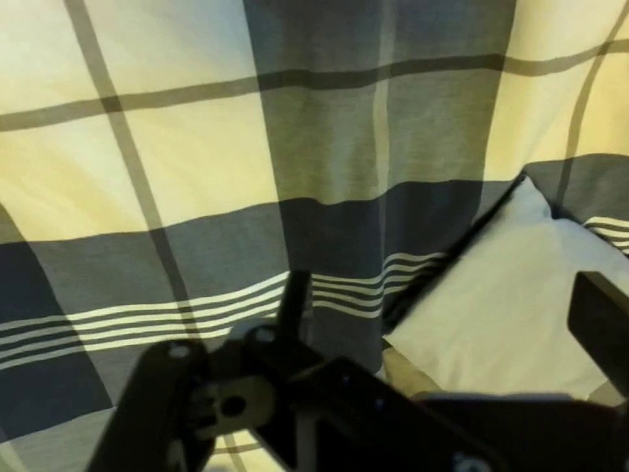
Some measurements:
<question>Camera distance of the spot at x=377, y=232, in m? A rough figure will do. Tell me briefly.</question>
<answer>Depth: 0.33m.</answer>
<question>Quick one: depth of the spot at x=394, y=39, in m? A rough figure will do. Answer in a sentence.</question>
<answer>That's 0.27m.</answer>
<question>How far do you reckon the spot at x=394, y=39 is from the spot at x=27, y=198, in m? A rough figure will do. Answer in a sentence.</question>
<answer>It comes to 0.23m.</answer>
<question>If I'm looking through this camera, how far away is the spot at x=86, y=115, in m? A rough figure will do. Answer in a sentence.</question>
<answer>It's about 0.27m away.</answer>
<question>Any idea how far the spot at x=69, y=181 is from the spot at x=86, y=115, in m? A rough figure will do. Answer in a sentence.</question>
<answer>My estimate is 0.04m.</answer>
